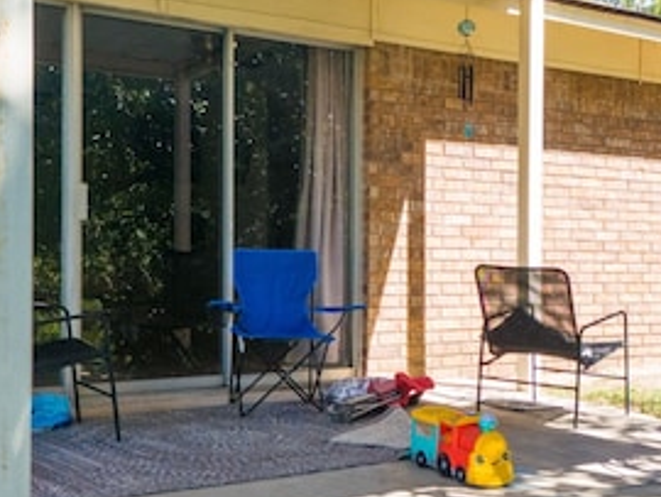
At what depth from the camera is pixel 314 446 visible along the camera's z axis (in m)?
5.20

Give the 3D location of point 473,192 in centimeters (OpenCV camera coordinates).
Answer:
(103, -40, 783)

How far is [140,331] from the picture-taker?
652cm

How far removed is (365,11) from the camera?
23.8 ft

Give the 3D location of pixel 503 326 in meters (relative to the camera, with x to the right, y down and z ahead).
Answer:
(0.96, 0.44, 6.05)

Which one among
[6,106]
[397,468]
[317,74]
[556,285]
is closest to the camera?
[6,106]

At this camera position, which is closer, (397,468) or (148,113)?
(397,468)

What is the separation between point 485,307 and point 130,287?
207 centimetres

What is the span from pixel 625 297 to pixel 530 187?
243 centimetres

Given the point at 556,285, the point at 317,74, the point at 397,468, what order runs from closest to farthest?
the point at 397,468, the point at 556,285, the point at 317,74

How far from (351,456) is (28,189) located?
3.13 m

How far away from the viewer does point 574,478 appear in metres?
4.63

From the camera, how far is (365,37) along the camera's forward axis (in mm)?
7266

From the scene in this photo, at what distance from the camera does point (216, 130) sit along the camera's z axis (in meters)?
6.77

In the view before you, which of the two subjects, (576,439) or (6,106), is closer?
(6,106)

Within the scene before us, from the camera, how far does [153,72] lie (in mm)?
6577

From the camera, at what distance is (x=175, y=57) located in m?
6.68

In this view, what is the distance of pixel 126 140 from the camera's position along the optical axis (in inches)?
254

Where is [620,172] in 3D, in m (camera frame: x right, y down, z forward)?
(2.32, -0.60, 8.66)

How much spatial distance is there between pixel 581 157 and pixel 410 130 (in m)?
1.65

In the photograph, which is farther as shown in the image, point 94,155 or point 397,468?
point 94,155

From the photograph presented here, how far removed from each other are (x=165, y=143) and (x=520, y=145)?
7.14 ft

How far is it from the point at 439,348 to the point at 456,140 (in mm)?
1477
